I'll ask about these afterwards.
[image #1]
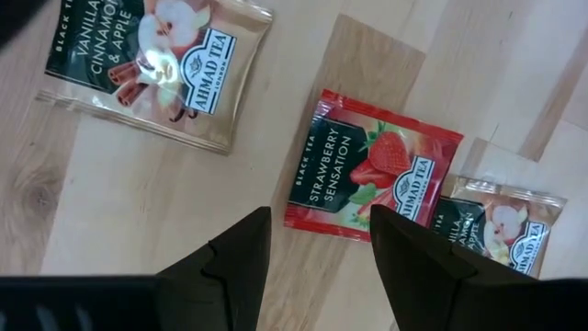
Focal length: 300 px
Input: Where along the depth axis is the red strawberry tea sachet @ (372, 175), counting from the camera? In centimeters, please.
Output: 14.3 cm.
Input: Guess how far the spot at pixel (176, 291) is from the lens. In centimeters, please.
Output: 4.0 cm.
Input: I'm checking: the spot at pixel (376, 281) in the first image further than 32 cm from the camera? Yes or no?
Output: No.
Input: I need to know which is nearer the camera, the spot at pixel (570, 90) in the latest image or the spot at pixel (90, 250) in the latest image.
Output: The spot at pixel (90, 250) in the latest image.
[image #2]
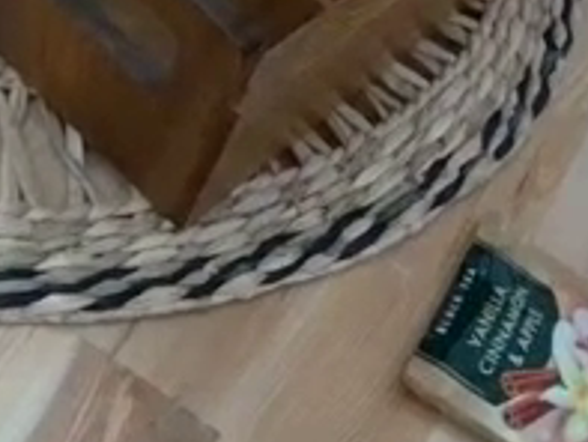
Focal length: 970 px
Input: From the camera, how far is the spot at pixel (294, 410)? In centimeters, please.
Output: 23.4 cm.
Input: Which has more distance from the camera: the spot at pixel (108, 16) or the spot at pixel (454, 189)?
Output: The spot at pixel (454, 189).
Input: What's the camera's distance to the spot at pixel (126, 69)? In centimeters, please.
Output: 21.9 cm.
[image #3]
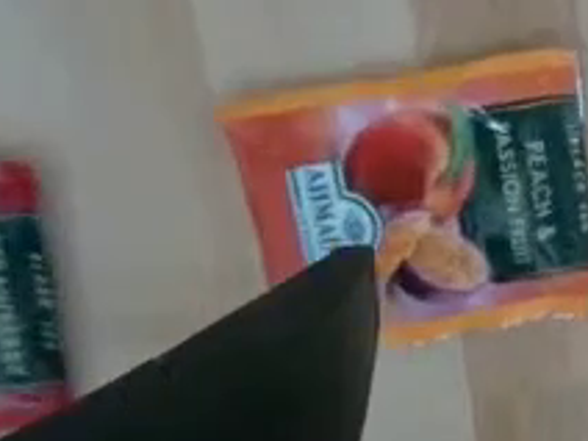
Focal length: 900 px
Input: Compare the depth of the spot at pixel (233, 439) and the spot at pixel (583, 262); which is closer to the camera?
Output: The spot at pixel (233, 439).
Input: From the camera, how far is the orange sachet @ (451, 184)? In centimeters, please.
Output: 19.8 cm.
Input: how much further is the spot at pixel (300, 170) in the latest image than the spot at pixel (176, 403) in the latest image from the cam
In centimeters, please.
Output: 12.7 cm.
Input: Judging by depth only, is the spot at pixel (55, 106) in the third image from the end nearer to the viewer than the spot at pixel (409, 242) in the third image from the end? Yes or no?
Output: No.
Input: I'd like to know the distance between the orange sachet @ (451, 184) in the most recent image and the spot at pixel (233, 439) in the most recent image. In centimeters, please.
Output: 13.2 cm.
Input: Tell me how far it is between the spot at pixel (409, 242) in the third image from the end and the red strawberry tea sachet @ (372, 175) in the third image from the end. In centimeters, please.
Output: 6.9 cm.
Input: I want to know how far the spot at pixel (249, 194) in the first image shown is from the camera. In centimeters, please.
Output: 13.9 cm.
